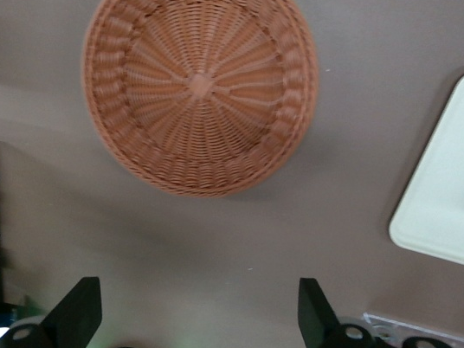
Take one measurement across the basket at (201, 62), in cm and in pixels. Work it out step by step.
Physical size: about 29.0 cm
Edge pixels: (83, 79), (317, 79)
Size in the image = 317 - 83 = 234 px
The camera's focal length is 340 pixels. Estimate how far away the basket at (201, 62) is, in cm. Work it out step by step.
Distance from the camera = focal length * physical size / size in the image = 340 * 29.0 / 234 = 42.1 cm
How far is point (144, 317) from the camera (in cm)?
61.5
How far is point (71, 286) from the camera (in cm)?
61.1
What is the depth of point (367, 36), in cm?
42.0
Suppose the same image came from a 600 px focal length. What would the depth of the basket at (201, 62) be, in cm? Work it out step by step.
Distance from the camera = focal length * physical size / size in the image = 600 * 29.0 / 234 = 74.4 cm
